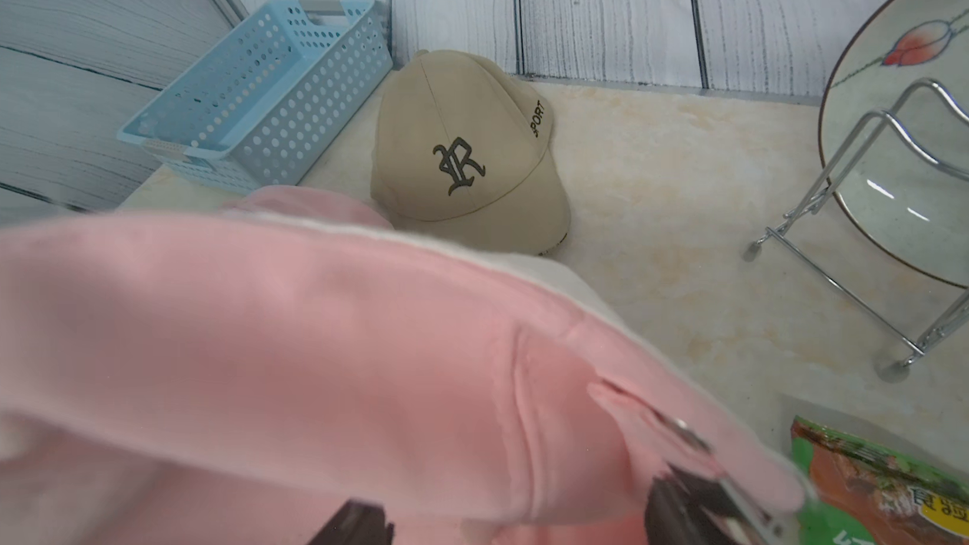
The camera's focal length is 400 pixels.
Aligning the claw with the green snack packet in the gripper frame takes 181 mm to the right and 103 mm down.
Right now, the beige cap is 287 mm from the gripper tips.
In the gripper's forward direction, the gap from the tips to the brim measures 260 mm.
